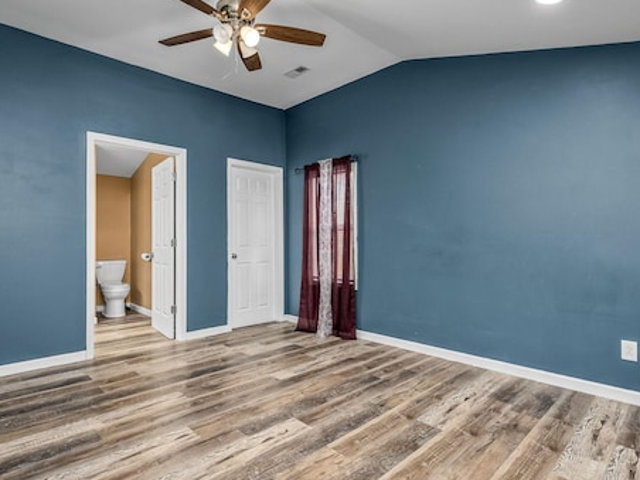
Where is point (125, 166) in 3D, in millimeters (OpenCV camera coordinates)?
(-2992, -1122, 5965)

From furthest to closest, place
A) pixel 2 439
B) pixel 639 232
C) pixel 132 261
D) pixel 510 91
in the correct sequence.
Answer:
pixel 132 261 → pixel 510 91 → pixel 639 232 → pixel 2 439

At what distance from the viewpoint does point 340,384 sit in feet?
9.47

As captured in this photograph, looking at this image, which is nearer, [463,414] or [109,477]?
[109,477]

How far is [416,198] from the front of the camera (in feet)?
12.4

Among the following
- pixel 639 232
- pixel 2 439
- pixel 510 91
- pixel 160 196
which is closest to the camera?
pixel 2 439

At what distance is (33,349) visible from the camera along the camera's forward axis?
3237mm

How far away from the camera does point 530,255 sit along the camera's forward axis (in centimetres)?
308

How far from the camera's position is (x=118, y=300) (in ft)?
18.4

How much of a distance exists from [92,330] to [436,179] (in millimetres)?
3524

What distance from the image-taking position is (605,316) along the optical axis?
2.73 metres

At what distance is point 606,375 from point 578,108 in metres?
1.98

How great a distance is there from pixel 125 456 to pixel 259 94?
13.0 feet

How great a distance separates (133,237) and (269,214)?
269cm

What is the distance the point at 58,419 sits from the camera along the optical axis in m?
2.34

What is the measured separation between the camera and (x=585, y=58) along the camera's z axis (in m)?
2.85

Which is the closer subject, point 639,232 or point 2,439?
point 2,439

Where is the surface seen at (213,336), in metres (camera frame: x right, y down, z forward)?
(-1.22, 1.11, 4.34)

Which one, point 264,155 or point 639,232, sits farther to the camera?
point 264,155

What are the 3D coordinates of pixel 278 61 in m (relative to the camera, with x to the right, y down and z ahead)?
(-0.40, -1.73, 3.79)

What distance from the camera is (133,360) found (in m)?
3.49

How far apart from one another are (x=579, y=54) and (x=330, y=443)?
323cm

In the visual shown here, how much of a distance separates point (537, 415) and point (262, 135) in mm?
4161
